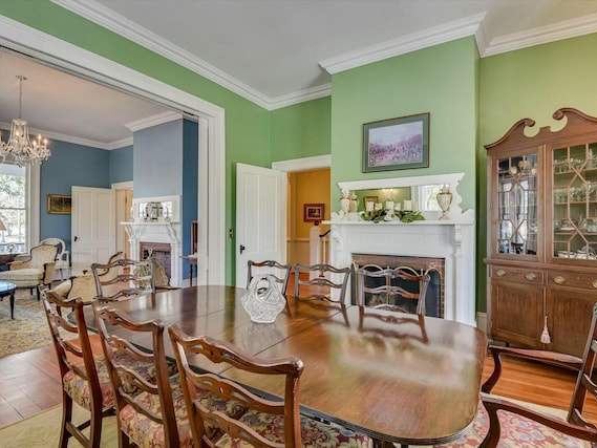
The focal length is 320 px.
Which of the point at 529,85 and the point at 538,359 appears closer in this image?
the point at 538,359

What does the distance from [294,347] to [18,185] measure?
7.66m

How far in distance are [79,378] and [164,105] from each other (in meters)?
2.80

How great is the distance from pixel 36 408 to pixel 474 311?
11.6 ft

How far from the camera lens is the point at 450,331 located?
1.53 metres

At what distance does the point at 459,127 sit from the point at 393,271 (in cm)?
182

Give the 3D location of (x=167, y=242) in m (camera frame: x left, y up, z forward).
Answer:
(2.35, -0.34, 5.83)

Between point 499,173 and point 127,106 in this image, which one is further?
point 127,106

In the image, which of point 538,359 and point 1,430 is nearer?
point 538,359

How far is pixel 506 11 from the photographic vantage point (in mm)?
2807

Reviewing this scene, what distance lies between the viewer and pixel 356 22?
2.97 metres

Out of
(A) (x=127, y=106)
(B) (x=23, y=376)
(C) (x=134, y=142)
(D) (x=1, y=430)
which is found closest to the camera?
(D) (x=1, y=430)

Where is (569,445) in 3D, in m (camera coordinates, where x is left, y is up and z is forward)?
(-0.98, -0.80, 1.17)

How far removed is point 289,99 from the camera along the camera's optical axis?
458cm

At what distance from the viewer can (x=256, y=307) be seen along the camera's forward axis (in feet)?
5.52

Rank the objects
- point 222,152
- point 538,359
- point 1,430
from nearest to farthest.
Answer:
1. point 538,359
2. point 1,430
3. point 222,152

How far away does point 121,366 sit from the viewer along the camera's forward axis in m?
1.25

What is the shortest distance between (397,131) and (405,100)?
327 mm

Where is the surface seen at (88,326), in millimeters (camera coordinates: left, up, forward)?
(1043, -511, 1618)

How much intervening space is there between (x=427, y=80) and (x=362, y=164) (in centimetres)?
103

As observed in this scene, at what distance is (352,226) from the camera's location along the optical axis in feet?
11.8

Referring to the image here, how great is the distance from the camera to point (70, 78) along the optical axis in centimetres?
424

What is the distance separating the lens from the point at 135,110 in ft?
18.2
